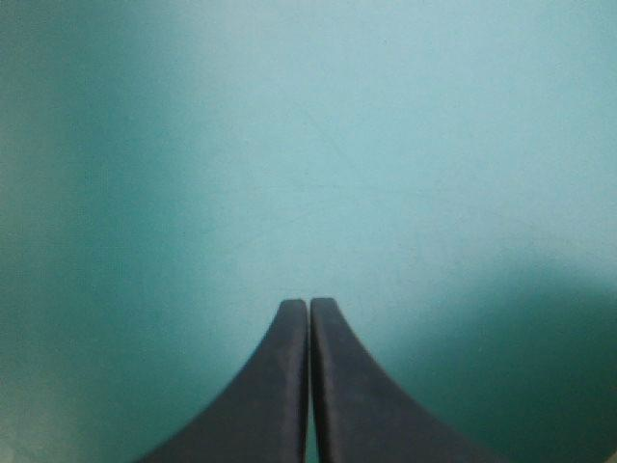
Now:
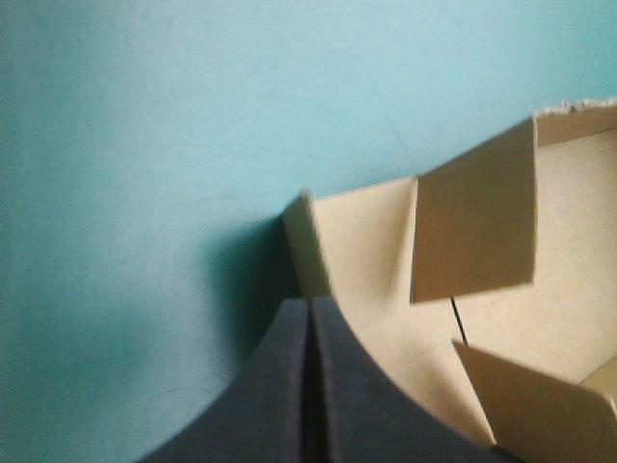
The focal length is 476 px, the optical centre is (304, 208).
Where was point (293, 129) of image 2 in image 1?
[237, 169]
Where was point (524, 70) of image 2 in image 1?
[460, 62]
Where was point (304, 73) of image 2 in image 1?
[240, 122]
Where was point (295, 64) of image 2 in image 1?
[232, 117]
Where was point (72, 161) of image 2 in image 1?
[64, 234]
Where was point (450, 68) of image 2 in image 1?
[380, 81]
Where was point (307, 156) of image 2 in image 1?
[253, 188]
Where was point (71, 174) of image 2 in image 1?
[64, 243]
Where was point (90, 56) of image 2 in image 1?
[68, 155]
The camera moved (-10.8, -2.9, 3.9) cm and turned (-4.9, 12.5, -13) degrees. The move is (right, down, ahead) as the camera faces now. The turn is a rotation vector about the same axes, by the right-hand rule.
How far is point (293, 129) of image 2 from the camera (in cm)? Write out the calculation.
Same point in image 1: (237, 169)
Lens distortion: small
With the camera's turn undone = (237, 169) rotated by (4.9, -12.5, 13) degrees = (142, 97)
Shift in x = 142 - 293 = -151 px
Pixels from centre = 142 - 304 = -162 px
Depth = (focal length × move right - pixels from centre × move ahead) / shift = (476 × (-10.8) - (-162) × 3.9) / (-151) = (-5140.8 - (-631.8)) / (-151) = -4509 / (-151) = 29.9 cm
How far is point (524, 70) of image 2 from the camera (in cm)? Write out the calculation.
Same point in image 1: (460, 62)
Lens distortion: small
With the camera's turn undone = (460, 62) rotated by (4.9, -12.5, 13) degrees = (386, 52)
Shift in x = 386 - 524 = -138 px
Pixels from centre = 386 - 304 = 82 px
Depth = (focal length × move right - pixels from centre × move ahead) / shift = (476 × (-10.8) - 82 × 3.9) / (-138) = (-5140.8 - 319.8) / (-138) = -5460.6 / (-138) = 39.6 cm
